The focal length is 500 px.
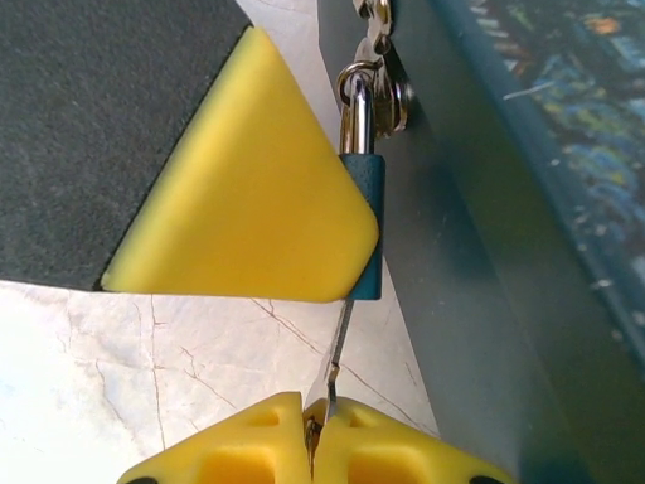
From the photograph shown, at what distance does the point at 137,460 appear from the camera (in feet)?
0.45

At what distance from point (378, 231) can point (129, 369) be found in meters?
0.10

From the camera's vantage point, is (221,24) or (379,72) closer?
(221,24)

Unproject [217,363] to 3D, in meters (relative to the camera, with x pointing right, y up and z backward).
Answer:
(-0.031, -0.036, -0.146)

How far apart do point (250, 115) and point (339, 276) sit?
0.099 ft

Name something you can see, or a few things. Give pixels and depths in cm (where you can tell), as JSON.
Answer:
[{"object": "padlock", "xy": [372, 177], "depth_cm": 8.5}, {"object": "thin grey key", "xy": [336, 356]}]

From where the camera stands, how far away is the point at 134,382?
0.488 feet

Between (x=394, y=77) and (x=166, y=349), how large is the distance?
10.9 cm

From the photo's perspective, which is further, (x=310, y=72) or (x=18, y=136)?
(x=310, y=72)

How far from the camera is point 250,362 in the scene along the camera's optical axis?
0.473 ft

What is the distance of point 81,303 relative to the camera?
0.17m

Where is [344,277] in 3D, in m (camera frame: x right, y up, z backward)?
(0.003, -0.006, -0.078)

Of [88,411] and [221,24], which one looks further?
[88,411]

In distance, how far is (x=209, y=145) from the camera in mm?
56

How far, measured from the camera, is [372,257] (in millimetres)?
83

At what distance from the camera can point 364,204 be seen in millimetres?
77

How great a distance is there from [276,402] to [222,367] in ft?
0.21

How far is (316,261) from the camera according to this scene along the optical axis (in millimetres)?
73
